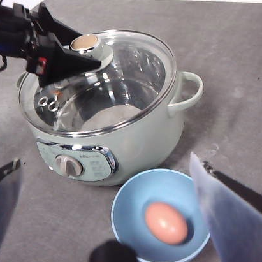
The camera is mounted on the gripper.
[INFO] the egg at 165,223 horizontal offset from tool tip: right 0.07 m
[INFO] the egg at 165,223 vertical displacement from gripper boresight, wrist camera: down 0.18 m
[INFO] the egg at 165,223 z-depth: 0.35 m
